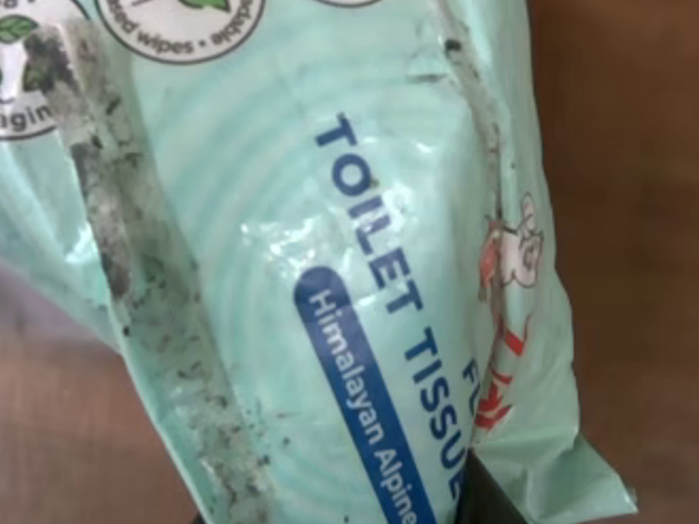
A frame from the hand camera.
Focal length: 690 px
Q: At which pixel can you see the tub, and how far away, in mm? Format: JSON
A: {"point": null, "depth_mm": null}
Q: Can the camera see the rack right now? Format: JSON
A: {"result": false}
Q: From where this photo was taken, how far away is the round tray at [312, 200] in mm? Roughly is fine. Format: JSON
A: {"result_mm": null}
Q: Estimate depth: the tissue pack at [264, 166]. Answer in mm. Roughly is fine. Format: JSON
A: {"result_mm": 65}
